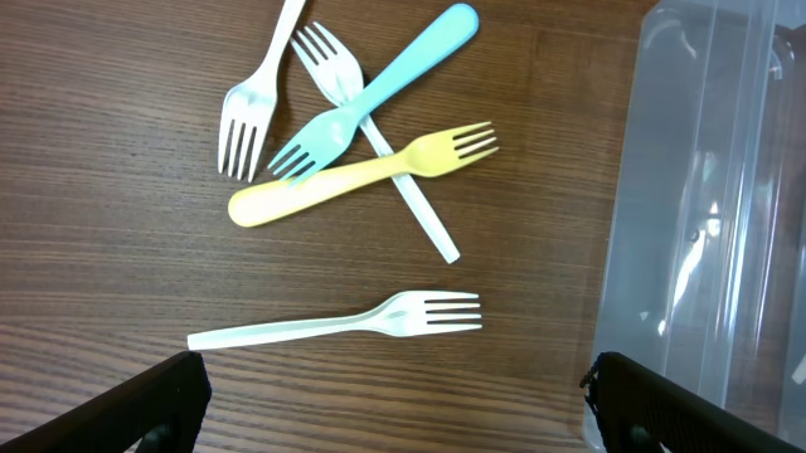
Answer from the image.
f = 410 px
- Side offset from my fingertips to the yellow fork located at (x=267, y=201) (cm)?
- My estimate is 7.7 centimetres to the left.
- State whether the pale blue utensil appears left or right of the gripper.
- Left.
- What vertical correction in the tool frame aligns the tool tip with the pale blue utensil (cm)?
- Should be 1.3 centimetres up.
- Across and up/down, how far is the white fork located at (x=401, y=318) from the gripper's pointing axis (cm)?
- It's 0.1 centimetres to the left and 8.2 centimetres down in the gripper's frame.
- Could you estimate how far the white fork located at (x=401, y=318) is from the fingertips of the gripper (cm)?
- approx 14.7 centimetres
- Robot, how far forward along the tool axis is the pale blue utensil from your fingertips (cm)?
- Around 15.7 centimetres to go.
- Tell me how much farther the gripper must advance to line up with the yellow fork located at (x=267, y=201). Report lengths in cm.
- Something like 14.5 centimetres.
